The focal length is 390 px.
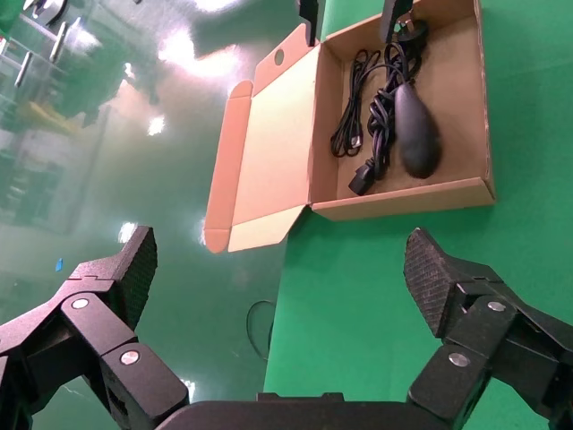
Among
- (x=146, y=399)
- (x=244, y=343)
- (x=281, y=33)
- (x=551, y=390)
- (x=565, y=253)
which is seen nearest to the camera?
(x=146, y=399)

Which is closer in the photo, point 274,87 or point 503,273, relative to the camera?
point 503,273

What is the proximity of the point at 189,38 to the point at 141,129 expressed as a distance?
59.9 centimetres

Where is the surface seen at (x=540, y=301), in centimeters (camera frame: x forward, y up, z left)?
(35.1, -7.5, -21.9)

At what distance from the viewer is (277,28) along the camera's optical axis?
1.801m

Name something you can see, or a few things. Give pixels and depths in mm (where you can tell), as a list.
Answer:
- mouse (418, 136): 427 mm
- cord (380, 111)

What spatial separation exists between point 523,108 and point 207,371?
1.333 m

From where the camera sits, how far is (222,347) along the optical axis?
141.5 cm

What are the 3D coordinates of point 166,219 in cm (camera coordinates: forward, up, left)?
(182.7, -2.4, 57.9)

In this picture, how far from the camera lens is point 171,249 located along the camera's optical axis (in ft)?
5.713

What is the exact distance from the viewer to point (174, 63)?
7.327 feet

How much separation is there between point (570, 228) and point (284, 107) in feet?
1.273

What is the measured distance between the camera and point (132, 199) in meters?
2.032

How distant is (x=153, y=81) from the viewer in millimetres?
2302

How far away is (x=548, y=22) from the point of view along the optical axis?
42.0 centimetres

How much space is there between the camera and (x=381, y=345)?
410 mm

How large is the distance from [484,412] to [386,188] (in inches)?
9.61

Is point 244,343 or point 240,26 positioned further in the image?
point 240,26
